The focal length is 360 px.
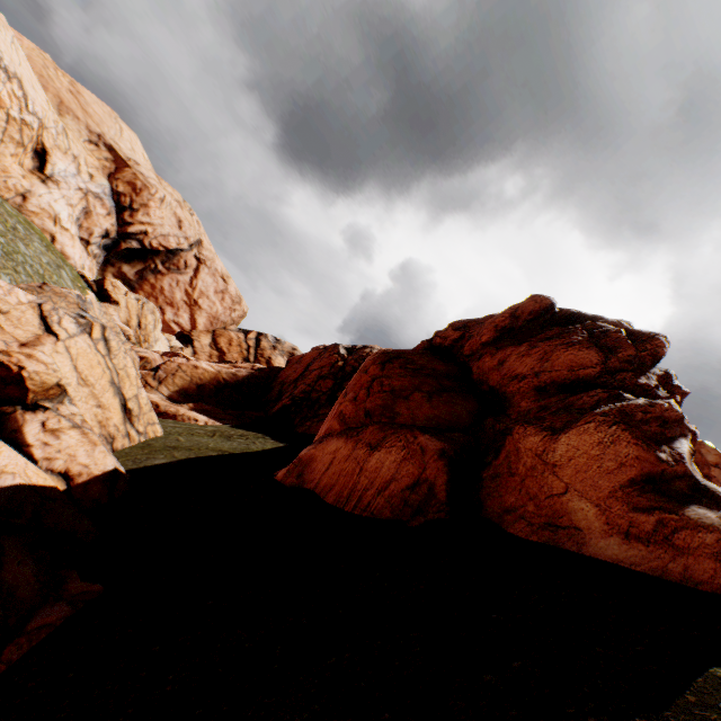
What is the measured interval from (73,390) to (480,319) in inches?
640

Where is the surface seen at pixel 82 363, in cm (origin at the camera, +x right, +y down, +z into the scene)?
(-1174, 12, 1524)

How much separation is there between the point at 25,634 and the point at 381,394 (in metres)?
9.68

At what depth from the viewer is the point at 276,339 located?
7175 centimetres

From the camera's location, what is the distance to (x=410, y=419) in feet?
38.8

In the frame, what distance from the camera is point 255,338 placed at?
63.7 meters

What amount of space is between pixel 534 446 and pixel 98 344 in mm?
18423

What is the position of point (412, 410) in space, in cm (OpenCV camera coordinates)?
(173, 165, 1190)

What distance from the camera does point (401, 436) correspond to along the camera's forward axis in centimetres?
1034

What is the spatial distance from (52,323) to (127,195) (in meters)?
41.5

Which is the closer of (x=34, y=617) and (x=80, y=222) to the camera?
(x=34, y=617)

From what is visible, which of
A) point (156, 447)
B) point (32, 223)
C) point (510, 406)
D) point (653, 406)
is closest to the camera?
point (653, 406)

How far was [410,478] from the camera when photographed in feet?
31.9

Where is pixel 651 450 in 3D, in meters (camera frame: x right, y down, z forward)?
(4.93, 1.52, 6.11)

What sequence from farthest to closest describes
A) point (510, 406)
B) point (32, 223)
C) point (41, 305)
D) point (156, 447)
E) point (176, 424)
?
1. point (32, 223)
2. point (176, 424)
3. point (156, 447)
4. point (41, 305)
5. point (510, 406)

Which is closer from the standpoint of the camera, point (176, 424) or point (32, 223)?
point (176, 424)

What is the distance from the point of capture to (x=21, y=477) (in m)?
9.59

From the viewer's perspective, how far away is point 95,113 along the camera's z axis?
4891 centimetres

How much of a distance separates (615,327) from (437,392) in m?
5.69

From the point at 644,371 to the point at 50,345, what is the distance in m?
19.8

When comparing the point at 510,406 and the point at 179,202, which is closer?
the point at 510,406

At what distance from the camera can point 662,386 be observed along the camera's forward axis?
30.5 ft

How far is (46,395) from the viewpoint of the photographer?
13.2 m
